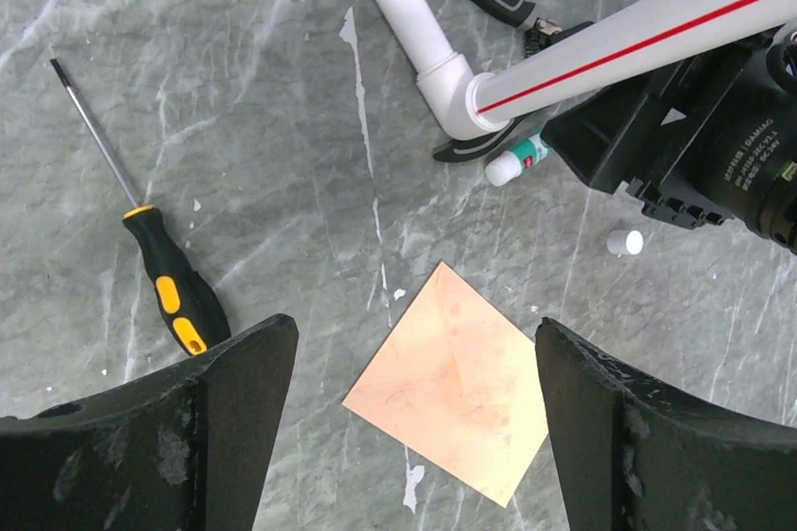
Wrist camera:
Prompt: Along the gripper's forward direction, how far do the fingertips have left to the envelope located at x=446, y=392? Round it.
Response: Around 0.06m forward.

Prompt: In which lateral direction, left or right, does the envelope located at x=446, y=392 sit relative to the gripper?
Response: Right!

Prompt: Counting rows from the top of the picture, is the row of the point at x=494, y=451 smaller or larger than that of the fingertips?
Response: The row number is larger for the point at x=494, y=451.

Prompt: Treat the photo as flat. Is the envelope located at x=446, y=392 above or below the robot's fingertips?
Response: In the photo, the envelope located at x=446, y=392 is below the robot's fingertips.

